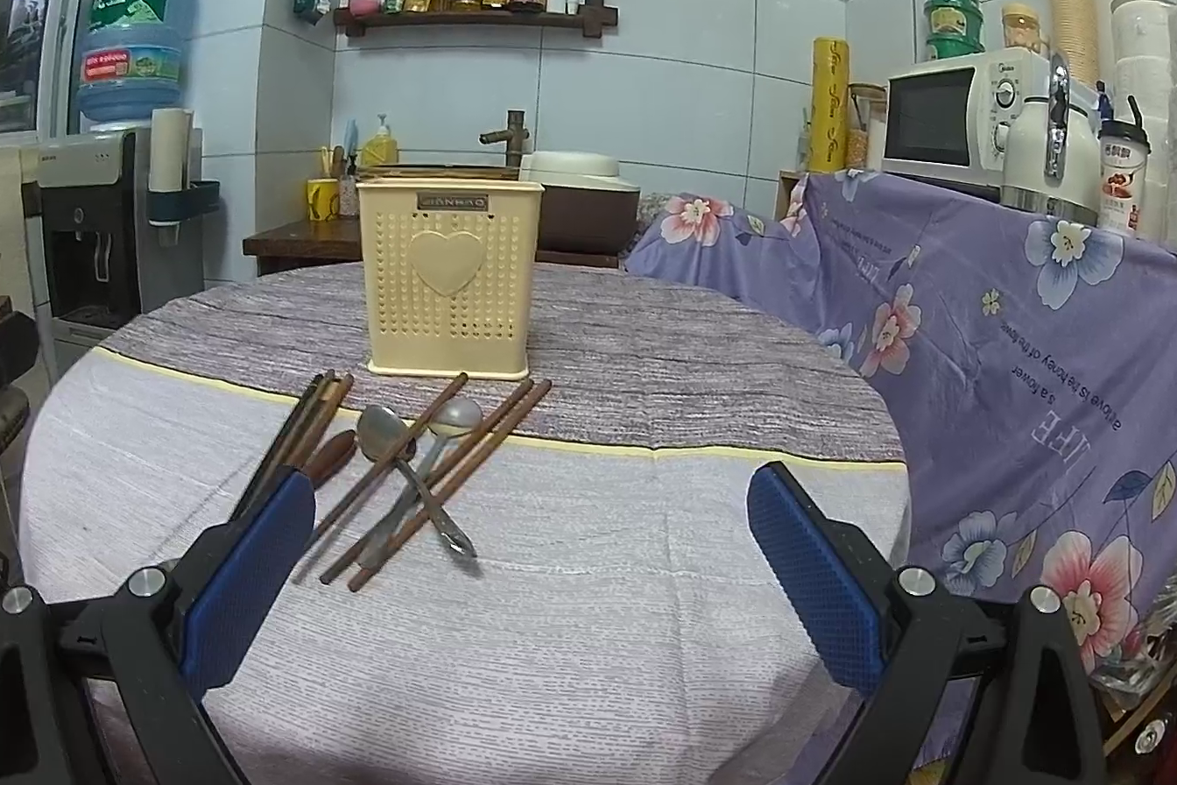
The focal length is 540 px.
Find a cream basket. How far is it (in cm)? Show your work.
Location: (447, 249)
Edge pixels: (442, 375), (450, 178)
Apparent size = √((450 - 442)² + (375 - 178)²) = 197 px
Actual size ≈ 15.7 cm
Depth = focal length × actual size / apparent size = 540 × 15.7 / 197 = 43.0 cm
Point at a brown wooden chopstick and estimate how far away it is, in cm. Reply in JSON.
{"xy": [476, 458], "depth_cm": 31.5}
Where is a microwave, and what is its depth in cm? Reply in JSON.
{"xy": [948, 110], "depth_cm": 72.1}
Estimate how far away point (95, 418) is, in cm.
30.2
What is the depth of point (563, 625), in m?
0.196
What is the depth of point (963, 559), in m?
0.447
